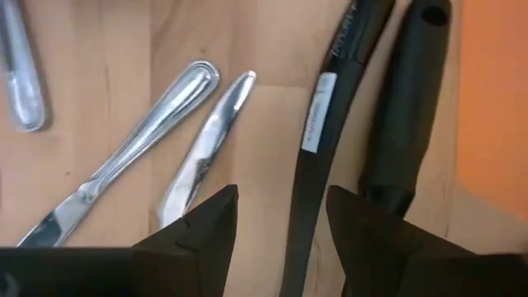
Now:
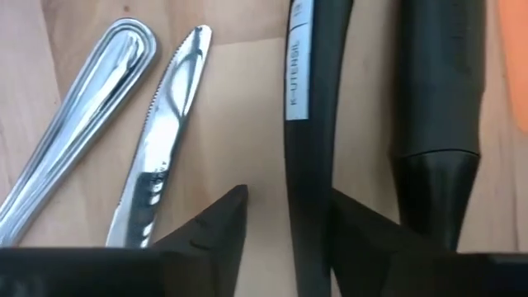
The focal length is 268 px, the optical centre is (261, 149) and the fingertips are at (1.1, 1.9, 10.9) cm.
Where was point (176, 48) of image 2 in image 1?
[230, 84]
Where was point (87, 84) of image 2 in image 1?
[168, 98]
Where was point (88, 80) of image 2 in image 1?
[171, 96]
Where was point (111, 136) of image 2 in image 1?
[176, 134]
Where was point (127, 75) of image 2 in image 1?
[195, 97]
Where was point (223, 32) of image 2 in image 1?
[265, 77]
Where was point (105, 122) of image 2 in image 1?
[173, 125]
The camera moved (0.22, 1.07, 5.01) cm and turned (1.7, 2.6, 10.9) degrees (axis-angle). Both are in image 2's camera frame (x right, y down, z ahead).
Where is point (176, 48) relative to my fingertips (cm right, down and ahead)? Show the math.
In image 1: (230, 84)
Lens distortion: small
With the camera's turn undone = (230, 84) rotated by (-1.7, -2.6, -10.9) degrees = (207, 100)
Parallax in y = 100 - 48 = 52 px
Pixels from centre = 100 - 149 = -49 px
Depth = (focal length · move down - pixels from centre · move ahead) / parallax = (268 · 1.07 - (-49) · 5.01) / 52 = (286.76 - (-245.49)) / 52 = 532.25 / 52 = 10.2 cm
Right of the camera = (x - centre x) · depth / focal length = (176 - 261) · 10.2 / 268 = -3.2 cm
Down from the camera = (y - centre y) · depth / focal length = (48 - 149) · 10.2 / 268 = -3.8 cm
From the fingertips = (right, down, depth) - fingertips = (-3.2, -3.8, 10.2) - (1.1, 1.9, 10.9) = (-4.3, -5.7, -0.7) cm
Between the fingers? no
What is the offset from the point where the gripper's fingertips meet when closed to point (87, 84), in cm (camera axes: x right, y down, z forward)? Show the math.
In image 1: (168, 98)
Lens distortion: small
With the camera's turn undone = (168, 98) rotated by (-1.7, -2.6, -10.9) degrees = (147, 125)
Parallax in x = 147 - 87 = 60 px
Pixels from centre = 147 - 261 = -114 px
Depth = (focal length · move right - pixels from centre · move ahead) / parallax = (268 · 0.22 - (-114) · 5.01) / 60 = (58.96 - (-571.14)) / 60 = 630.1 / 60 = 10.5 cm
Right of the camera = (x - centre x) · depth / focal length = (87 - 261) · 10.5 / 268 = -6.8 cm
Down from the camera = (y - centre y) · depth / focal length = (84 - 149) · 10.5 / 268 = -2.5 cm
From the fingertips = (right, down, depth) - fingertips = (-6.8, -2.5, 10.5) - (1.1, 1.9, 10.9) = (-7.9, -4.4, -0.4) cm
Between the fingers? no
